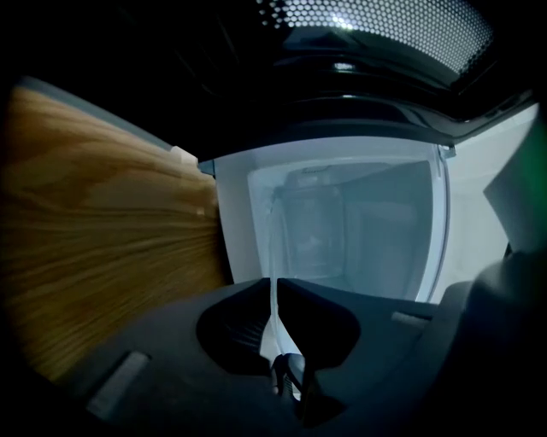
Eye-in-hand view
Q: What is the depth value of point <214, 273> in mm? Format: JSON
A: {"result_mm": 104}
Q: Straight-line distance, point <175, 198> to point <251, 180> in mm? Format: JSON
A: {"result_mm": 54}
Q: Pick the nearer of point <175, 198> and point <211, 200>. Format: JSON
A: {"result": "point <175, 198>"}
Q: Point <257, 231> — depth in mm? Format: JSON
A: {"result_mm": 94}
Q: How long would a straight line from point <257, 231> to point <382, 153> be in mm? Format: JSON
A: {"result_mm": 116}
Q: Need depth of point <267, 156> from the camera. (Unit: mm) Format: JSON
A: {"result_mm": 85}
Q: How far back from the lens is point <382, 153> in mm? Format: JSON
A: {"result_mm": 77}
Q: At what distance from the camera does point <251, 180> appear in mm? Format: JSON
A: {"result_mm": 90}
